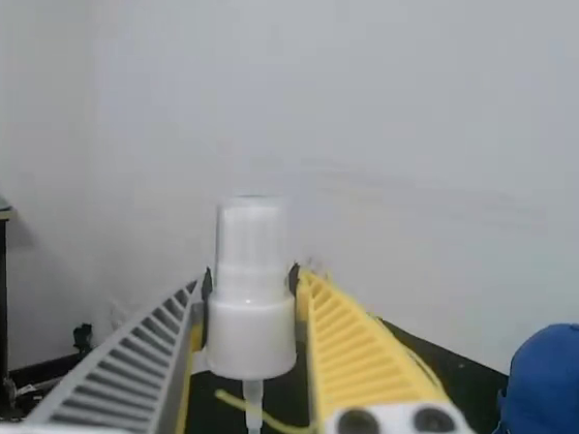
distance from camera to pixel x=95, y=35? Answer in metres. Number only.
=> 1.158
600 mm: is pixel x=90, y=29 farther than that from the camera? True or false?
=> True
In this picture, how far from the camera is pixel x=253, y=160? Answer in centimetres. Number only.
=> 84.3
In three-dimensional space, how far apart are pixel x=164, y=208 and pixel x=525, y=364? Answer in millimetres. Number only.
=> 805
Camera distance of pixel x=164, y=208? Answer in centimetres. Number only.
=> 107.1
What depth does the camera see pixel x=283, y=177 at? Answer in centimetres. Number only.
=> 79.8
